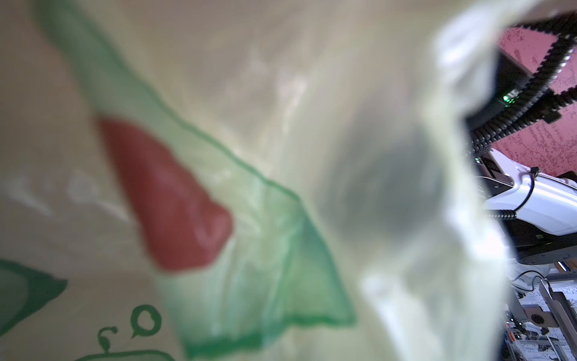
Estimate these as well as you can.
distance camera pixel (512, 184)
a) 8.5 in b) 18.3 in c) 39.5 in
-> a
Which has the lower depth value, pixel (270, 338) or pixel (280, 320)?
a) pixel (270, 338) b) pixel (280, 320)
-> a
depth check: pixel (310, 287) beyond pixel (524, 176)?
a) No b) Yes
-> a
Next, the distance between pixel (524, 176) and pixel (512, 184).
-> 0.8 in
